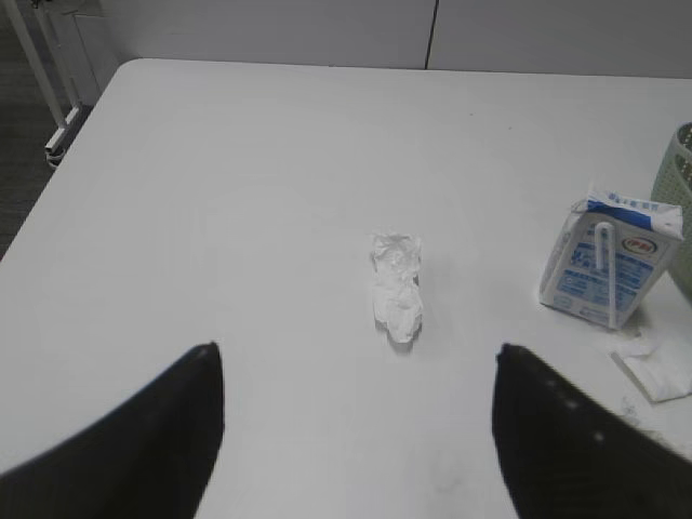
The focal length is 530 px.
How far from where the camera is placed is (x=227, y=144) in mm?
571

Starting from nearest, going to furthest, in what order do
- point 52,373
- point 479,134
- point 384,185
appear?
point 52,373 → point 384,185 → point 479,134

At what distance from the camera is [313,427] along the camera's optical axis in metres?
0.36

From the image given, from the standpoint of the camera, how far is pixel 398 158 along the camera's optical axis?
56.7 cm

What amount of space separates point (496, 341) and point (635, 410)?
0.10 meters

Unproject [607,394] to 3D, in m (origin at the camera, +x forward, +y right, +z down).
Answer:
(0.390, 0.188, 0.109)

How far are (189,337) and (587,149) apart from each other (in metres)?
0.46

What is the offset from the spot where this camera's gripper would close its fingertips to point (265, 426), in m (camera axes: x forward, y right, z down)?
(0.243, -0.059, 0.092)

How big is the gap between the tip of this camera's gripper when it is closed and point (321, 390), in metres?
0.27

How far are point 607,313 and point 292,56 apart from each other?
48.2cm

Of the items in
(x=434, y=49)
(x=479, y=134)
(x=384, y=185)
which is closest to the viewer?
(x=384, y=185)

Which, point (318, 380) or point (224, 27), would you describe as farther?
point (224, 27)

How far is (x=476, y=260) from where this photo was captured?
18.63 inches

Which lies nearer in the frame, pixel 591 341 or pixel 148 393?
pixel 148 393

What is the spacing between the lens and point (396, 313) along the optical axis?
41.2 centimetres

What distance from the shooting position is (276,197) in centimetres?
51.8

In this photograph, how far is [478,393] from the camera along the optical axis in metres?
0.39

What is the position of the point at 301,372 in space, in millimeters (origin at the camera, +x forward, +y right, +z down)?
(391, -35, 94)

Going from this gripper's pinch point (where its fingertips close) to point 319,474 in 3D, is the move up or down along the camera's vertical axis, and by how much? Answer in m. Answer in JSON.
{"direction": "down", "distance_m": 0.115}

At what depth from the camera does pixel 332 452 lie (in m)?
0.35

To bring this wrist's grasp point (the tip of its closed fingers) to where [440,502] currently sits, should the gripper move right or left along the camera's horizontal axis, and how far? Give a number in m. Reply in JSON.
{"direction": "right", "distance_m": 0.055}

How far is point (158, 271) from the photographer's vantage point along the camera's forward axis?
0.45 metres

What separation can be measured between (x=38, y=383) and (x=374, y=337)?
242mm

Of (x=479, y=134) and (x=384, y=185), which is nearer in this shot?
(x=384, y=185)

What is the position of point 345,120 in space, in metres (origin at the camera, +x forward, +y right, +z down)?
(0.610, -0.004, -0.143)

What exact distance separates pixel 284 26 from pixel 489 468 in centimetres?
54.1

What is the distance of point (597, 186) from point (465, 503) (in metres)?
0.36
